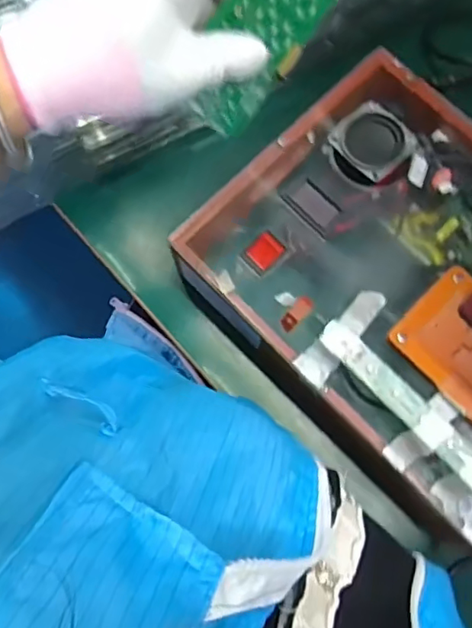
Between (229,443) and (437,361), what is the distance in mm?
169

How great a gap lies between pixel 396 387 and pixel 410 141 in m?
0.19

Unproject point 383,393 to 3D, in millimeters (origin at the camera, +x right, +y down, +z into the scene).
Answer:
(93, 51, 351)

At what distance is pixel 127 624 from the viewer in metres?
0.17

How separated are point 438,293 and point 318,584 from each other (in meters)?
0.21

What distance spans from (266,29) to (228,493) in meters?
0.23

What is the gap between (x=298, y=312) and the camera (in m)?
0.37

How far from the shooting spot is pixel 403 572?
295 mm

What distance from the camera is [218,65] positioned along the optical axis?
0.26m

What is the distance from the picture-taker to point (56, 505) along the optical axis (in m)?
0.19

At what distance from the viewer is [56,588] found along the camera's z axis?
0.17m

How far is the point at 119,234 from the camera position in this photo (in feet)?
1.78

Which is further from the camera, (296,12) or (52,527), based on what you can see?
(296,12)

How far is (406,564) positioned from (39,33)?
0.32 metres

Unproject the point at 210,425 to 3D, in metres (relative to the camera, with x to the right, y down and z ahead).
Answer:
(-0.013, 0.059, 0.294)

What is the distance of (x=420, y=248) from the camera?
0.45m

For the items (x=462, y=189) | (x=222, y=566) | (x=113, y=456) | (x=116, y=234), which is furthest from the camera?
(x=116, y=234)

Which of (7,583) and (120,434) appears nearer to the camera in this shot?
(7,583)

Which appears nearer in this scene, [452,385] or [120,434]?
[120,434]

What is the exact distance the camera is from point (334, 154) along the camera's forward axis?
0.41 m

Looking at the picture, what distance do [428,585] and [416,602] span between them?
30mm

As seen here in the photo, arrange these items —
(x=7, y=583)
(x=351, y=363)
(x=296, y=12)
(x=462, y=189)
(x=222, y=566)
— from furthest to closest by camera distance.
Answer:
(x=462, y=189), (x=351, y=363), (x=296, y=12), (x=222, y=566), (x=7, y=583)

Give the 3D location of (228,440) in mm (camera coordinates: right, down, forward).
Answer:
(-4, 66, 288)
